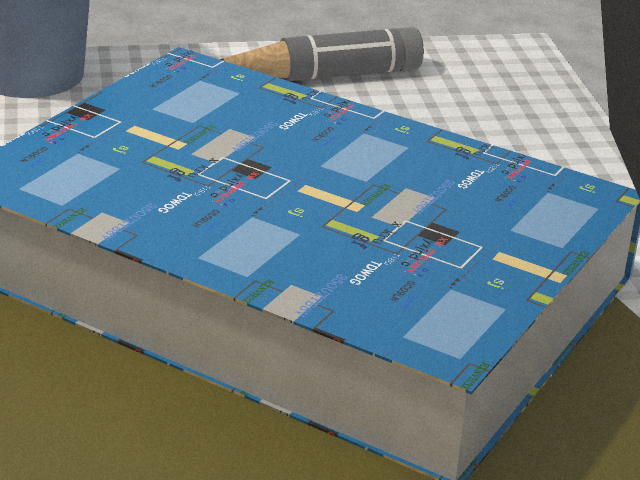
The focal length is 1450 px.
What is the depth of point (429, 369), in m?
0.402
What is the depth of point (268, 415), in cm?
43.8
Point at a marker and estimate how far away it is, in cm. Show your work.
Position in the image: (336, 54)
Opposite edges: (320, 35), (324, 77)
Apparent size = sqrt((324 - 320)**2 + (77 - 35)**2) = 42 px
Actual size ~ 1.8 cm
Depth = focal length * actual size / apparent size = 1450 * 1.8 / 42 = 62.1 cm
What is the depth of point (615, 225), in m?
0.474
